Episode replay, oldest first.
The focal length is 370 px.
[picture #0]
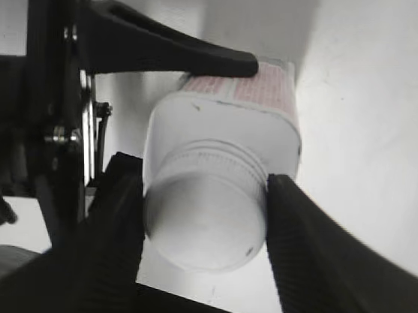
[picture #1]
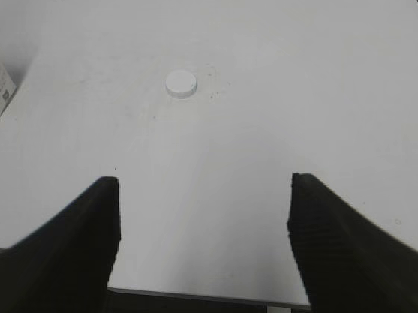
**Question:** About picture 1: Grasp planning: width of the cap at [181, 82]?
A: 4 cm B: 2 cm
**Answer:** A

